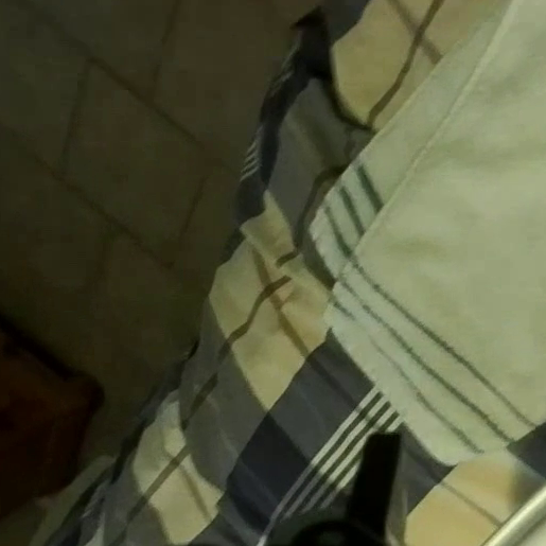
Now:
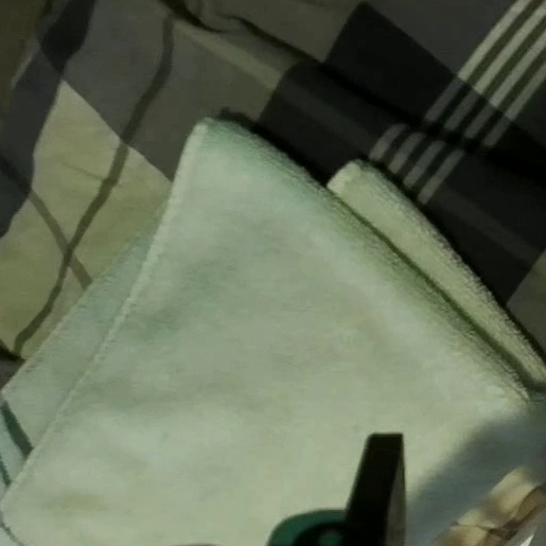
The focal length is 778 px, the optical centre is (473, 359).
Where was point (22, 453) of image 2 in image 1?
[375, 207]
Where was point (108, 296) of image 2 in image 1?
[458, 67]
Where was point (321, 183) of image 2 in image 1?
out of view
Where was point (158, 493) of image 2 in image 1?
[488, 240]
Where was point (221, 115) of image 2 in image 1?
out of view
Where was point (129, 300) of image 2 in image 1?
[479, 70]
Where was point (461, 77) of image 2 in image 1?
out of view
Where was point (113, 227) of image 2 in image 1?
[462, 8]
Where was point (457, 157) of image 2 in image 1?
out of view
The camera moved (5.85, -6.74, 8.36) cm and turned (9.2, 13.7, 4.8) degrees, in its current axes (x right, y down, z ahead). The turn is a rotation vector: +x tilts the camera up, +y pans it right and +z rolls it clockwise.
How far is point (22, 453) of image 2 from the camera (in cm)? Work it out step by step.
In image 1: (375, 207)
Lens distortion: small
With the camera's turn undone = (375, 207) rotated by (-9.2, -13.7, -4.8) degrees = (172, 346)
Shift in x = 172 - 22 = 150 px
Pixels from centre = 172 - 473 = -301 px
Depth = (focal length * move right - pixels from centre * move ahead) / shift = (778 * 5.85 - (-301) * 8.36) / 150 = (4551.3 - (-2516.36)) / 150 = 7067.66 / 150 = 47.1 cm
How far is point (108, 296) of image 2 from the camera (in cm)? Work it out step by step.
In image 1: (458, 67)
Lens distortion: small
With the camera's turn undone = (458, 67) rotated by (-9.2, -13.7, -4.8) degrees = (253, 205)
Shift in x = 253 - 108 = 145 px
Pixels from centre = 253 - 473 = -220 px
Depth = (focal length * move right - pixels from centre * move ahead) / shift = (778 * 5.85 - (-220) * 8.36) / 145 = (4551.3 - (-1839.2)) / 145 = 6390.5 / 145 = 44.1 cm
